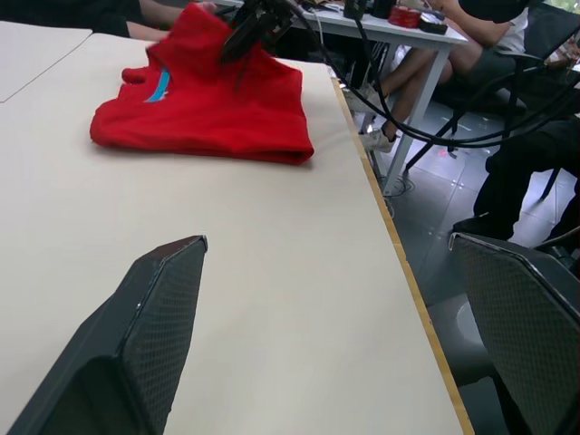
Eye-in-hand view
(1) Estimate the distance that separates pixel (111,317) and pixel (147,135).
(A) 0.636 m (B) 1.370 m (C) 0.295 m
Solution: (C)
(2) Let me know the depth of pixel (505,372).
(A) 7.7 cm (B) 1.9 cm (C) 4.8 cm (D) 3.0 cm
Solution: (A)
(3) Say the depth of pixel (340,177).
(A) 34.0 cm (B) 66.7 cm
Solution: (A)
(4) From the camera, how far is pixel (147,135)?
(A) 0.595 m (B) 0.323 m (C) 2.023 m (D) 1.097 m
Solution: (B)
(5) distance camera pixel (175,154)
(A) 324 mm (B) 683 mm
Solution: (A)
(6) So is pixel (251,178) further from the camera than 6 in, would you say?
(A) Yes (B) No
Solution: (A)
